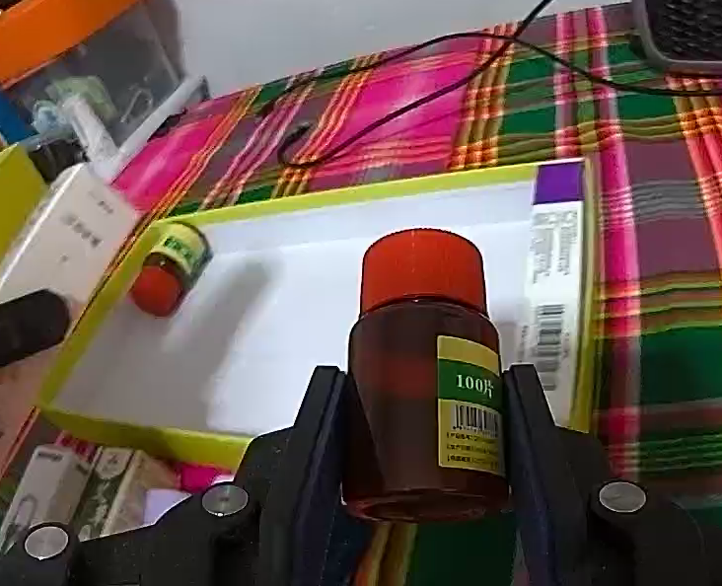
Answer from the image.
depth excess of the spot at (x=340, y=182) over the spot at (x=577, y=367):
212 millimeters
the spot at (x=647, y=443) depth (from camera):
190 millimeters
estimated 3D distance, the spot at (x=647, y=443) to the spot at (x=562, y=179):
119 millimeters
the spot at (x=306, y=314) depth from viewpoint:
311 millimeters
measured distance the spot at (x=306, y=314) to the spot at (x=190, y=181):
257 millimeters
farther from camera (the spot at (x=448, y=90) vs the spot at (x=190, y=181)):
The spot at (x=190, y=181)
the spot at (x=562, y=179) z distance from camera:
248 millimeters
